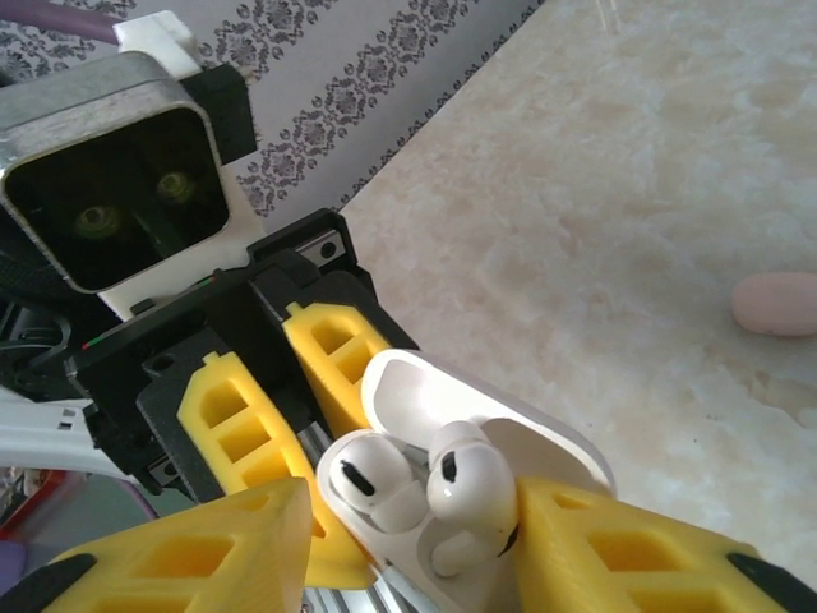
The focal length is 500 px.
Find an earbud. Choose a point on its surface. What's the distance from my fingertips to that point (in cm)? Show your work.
Where the fingertips would meet: pixel (412, 501), depth ≈ 9.3 cm
Earbud: pixel (472, 484), depth ≈ 7.9 cm
Ahead = object depth - fingertip depth = 7.9 - 9.3 = -1.4 cm
Right of the fingertips ≈ 0.9 cm
Down from the fingertips ≈ -0.8 cm
Total distance = √(ahead² + right² + down²) = √((-1.4)² + 0.9² + (-0.8)²) = 1.8 cm
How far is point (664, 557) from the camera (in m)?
0.067
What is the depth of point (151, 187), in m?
0.112
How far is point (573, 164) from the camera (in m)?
0.517
